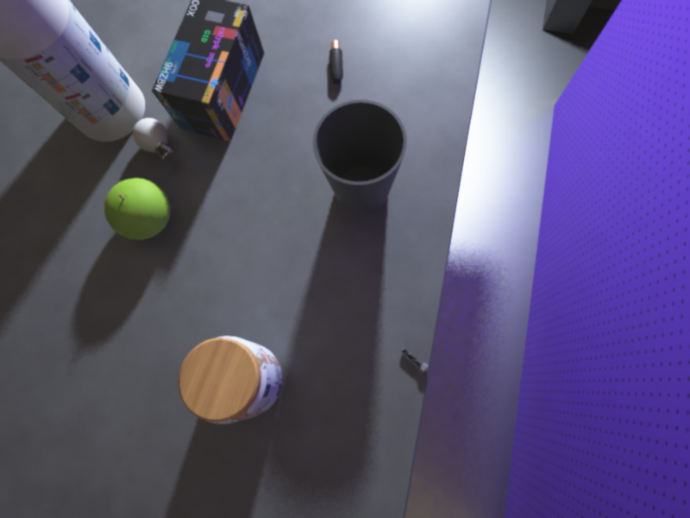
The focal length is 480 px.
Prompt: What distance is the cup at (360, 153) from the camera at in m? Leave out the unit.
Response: 0.532

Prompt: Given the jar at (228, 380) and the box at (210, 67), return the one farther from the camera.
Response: box

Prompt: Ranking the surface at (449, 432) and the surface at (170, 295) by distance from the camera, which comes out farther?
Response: surface at (449, 432)

